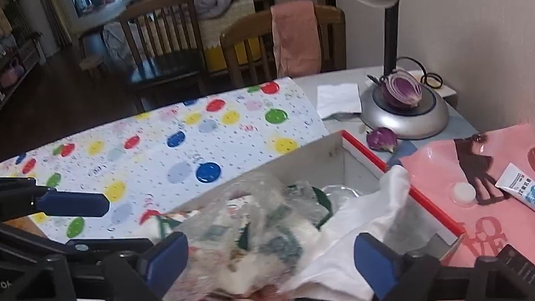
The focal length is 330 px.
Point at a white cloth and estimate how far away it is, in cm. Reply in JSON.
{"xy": [340, 98], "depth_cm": 64.0}
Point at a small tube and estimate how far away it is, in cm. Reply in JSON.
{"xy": [514, 181], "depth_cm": 40.3}
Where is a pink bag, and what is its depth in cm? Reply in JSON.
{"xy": [492, 151], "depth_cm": 44.0}
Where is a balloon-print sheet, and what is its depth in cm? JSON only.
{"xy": [154, 160], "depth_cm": 58.7}
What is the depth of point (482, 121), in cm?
56.5
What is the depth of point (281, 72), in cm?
115.4
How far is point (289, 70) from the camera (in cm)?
113.8
